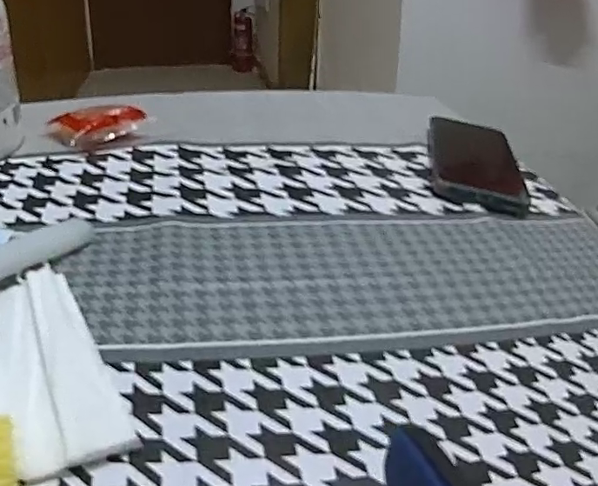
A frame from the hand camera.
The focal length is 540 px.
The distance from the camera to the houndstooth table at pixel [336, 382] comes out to 8.6 inches.
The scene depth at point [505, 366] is 9.3 inches.
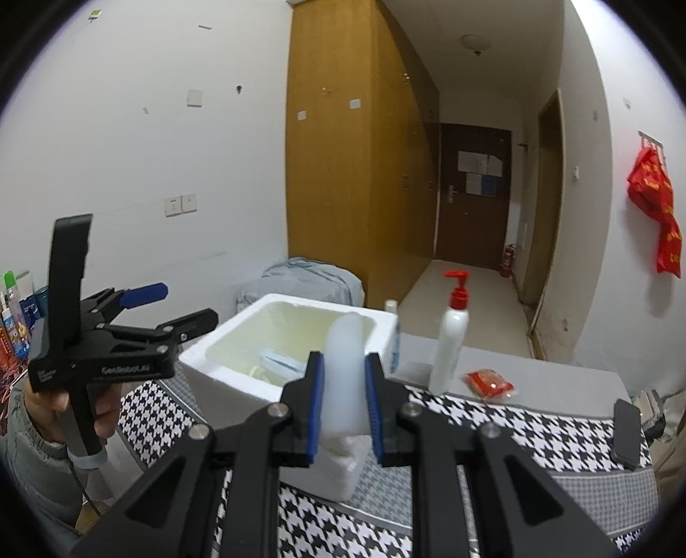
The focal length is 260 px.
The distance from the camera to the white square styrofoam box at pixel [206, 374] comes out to 7.8 inches.
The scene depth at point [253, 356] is 11.8 inches.
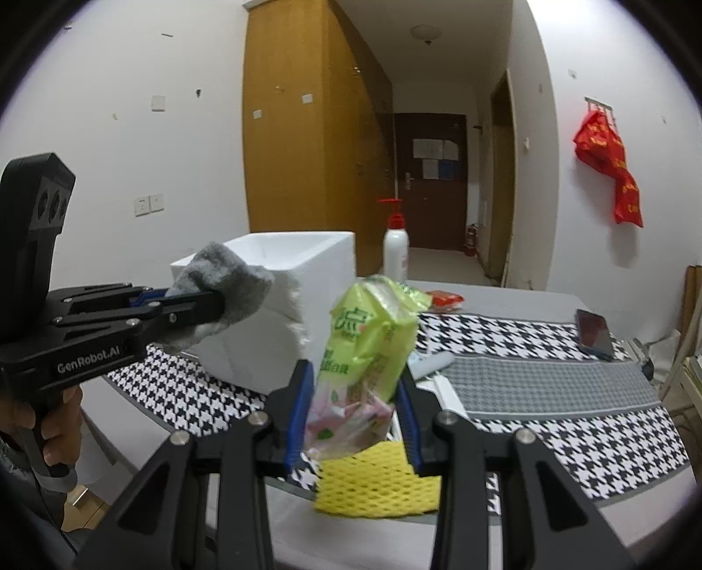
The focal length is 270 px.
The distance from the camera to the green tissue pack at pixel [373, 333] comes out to 3.7 inches.
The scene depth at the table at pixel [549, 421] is 8.6 inches.
